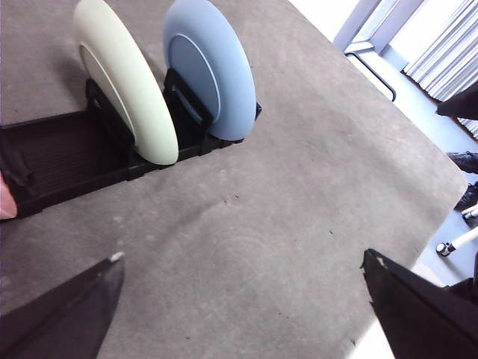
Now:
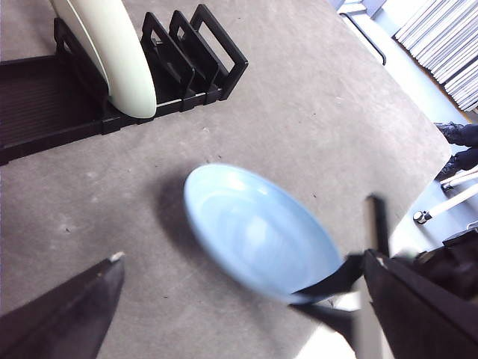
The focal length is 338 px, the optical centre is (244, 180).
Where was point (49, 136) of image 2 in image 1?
[80, 184]
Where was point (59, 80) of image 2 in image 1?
[89, 132]
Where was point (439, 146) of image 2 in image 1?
[454, 178]
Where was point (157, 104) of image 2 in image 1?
[179, 150]
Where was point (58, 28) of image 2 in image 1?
[89, 87]
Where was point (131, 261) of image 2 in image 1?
[154, 301]
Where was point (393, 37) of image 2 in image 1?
[402, 71]
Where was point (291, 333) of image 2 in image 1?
out of view
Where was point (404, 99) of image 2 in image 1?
[415, 133]
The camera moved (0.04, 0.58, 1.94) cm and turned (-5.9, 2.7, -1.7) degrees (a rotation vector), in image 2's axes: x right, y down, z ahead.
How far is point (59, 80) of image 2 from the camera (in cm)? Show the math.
Match in image 1: (89, 132)
Lens distortion: small
Corrected for the turn = (89, 132) rotated by (5.9, -2.7, 1.7) degrees = (68, 89)
Shift in x = 68 - 59 = 9 px, too small to triangulate
Estimated depth: about 41.5 cm
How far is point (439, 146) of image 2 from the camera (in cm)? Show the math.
Match in image 1: (454, 178)
Lens distortion: small
Corrected for the turn = (454, 178) rotated by (5.9, -2.7, 1.7) degrees = (434, 149)
Shift in x = 434 - 439 = -5 px, too small to triangulate
Estimated depth: about 82.8 cm
